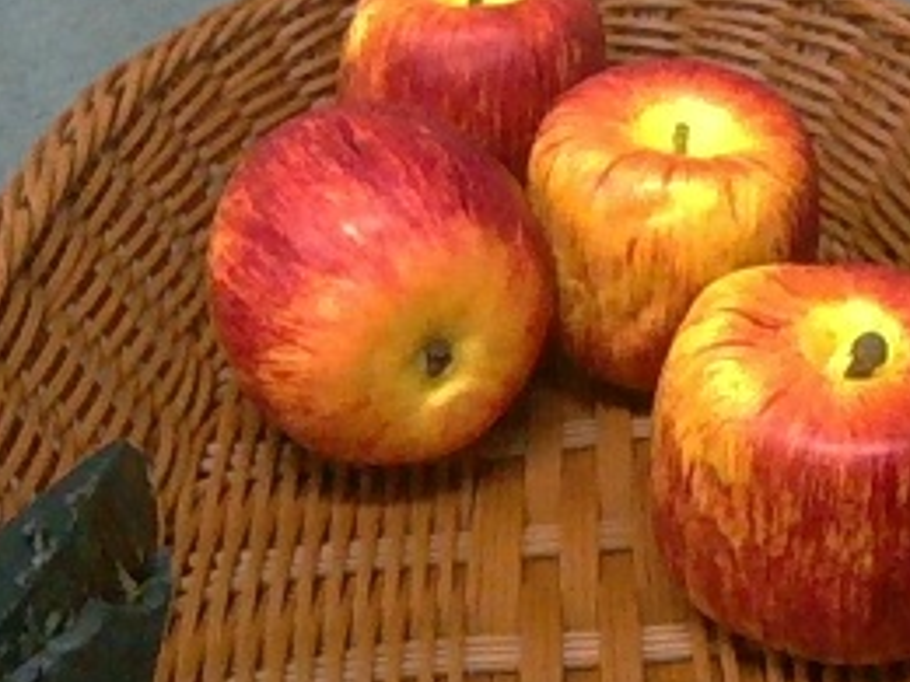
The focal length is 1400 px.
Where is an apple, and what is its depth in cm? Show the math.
Position in the image: (838, 463)
Opposite edges: (843, 264), (843, 666)
Size in pixels = 666 - 264 = 402 px
Physical size ≈ 7.2 cm
Depth = focal length × physical size / size in pixels = 1400 × 7.2 / 402 = 25.1 cm
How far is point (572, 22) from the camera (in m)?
0.352
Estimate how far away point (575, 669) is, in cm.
26.0
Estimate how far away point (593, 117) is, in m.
0.313
